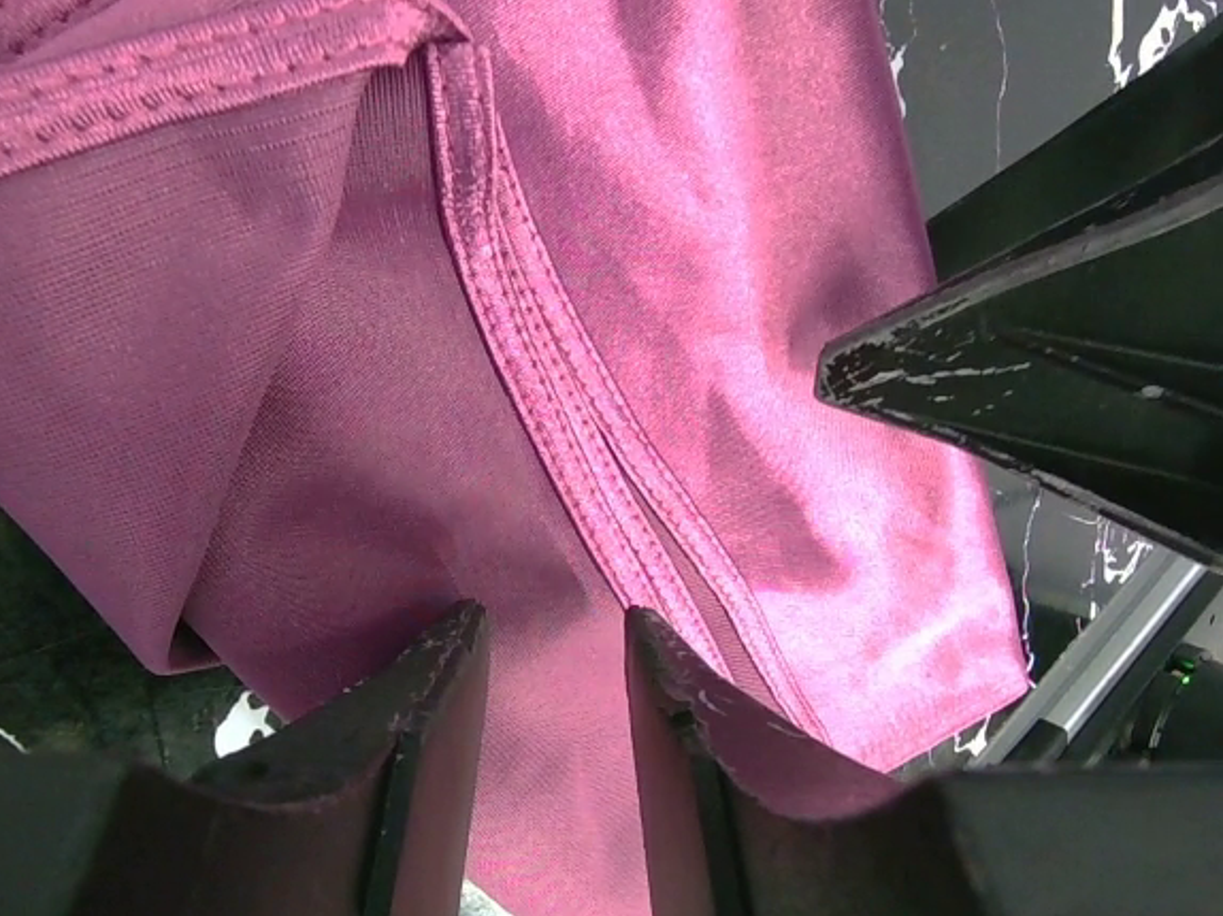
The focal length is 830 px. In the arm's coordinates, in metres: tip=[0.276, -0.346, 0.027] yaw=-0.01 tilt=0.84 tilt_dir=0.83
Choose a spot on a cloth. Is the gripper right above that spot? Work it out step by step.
Cloth: pixel (333, 316)
Spot straight below the gripper: (527, 607)
Gap right in the image ≈ -0.036 m
Gap up in the image ≈ 0.054 m
Image right, in the arm's axes = (cos(yaw), sin(yaw)) = (cos(-0.01), sin(-0.01)) = (1.000, -0.010)
Image up, in the arm's axes = (-sin(yaw), cos(yaw)) = (0.010, 1.000)
Move = gap right × image right + gap up × image up = -0.036 × (1.000, -0.010) + 0.054 × (0.010, 1.000) = (-0.035, 0.054) m
New position = tip + move = (0.276, -0.346) + (-0.035, 0.054) = (0.241, -0.292) m
Length of the move = √((-0.035)² + 0.054²) = 0.064 m
Lined up (within 0.02 m)? 0.064 ≥ 0.02, so no
